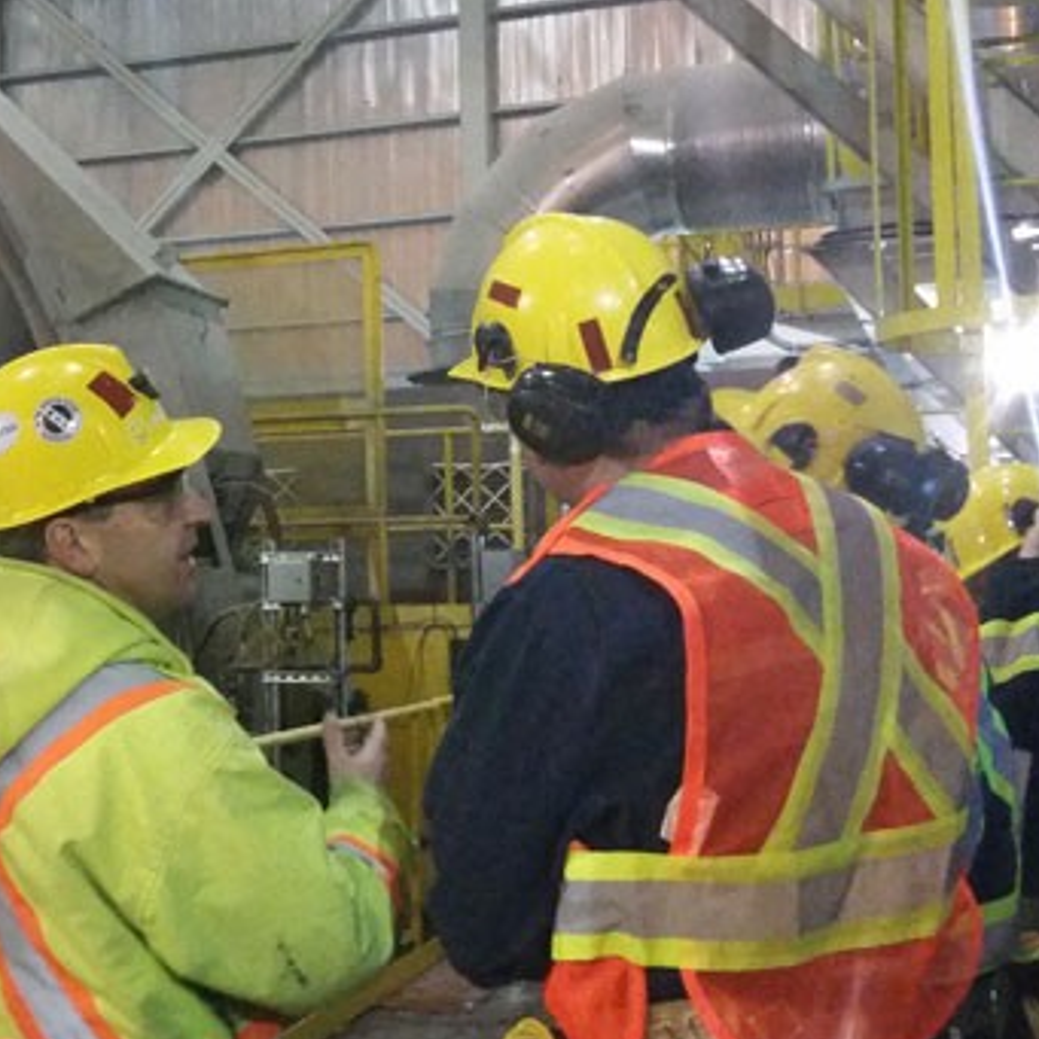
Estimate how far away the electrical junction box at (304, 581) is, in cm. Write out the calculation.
Edges: (261, 578), (345, 578)
Real size ≈ 26.7 cm
Apparent size = 345 − 261 = 84 px
Focal length ≈ 1800 px
Depth = focal length × real size / apparent size = 1800 × 26.7 / 84 = 572.1 cm
